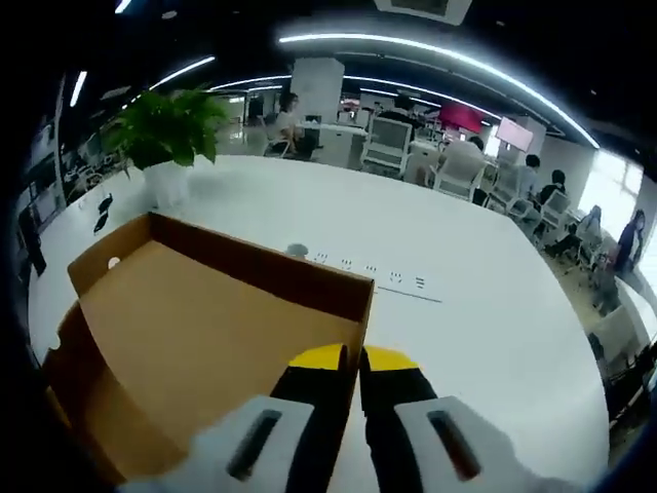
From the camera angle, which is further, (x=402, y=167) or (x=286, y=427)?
(x=402, y=167)

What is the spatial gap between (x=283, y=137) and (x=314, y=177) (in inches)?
92.15

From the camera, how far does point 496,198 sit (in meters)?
2.383

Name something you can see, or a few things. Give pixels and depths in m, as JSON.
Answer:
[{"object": "table", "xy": [482, 339], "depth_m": 0.255}, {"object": "box", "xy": [205, 329], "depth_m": 0.143}]

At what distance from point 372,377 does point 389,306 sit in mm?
226

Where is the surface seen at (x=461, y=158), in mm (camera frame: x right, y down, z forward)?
(1217, -964, 1892)

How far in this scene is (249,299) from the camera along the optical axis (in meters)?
0.171

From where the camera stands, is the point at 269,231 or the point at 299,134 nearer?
the point at 269,231

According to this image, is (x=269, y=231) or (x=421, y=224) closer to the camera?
(x=269, y=231)

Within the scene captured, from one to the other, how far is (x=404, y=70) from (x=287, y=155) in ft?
10.235

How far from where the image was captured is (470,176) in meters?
1.970

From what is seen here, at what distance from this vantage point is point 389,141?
208.7 cm

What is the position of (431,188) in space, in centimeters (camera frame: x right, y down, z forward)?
(100.3, -72.2, 231.1)

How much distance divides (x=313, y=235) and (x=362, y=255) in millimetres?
106

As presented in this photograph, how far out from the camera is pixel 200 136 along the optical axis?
0.403m

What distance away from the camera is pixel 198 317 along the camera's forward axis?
0.491ft

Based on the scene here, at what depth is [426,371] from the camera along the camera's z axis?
0.709 feet

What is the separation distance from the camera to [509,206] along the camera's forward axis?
2124 millimetres
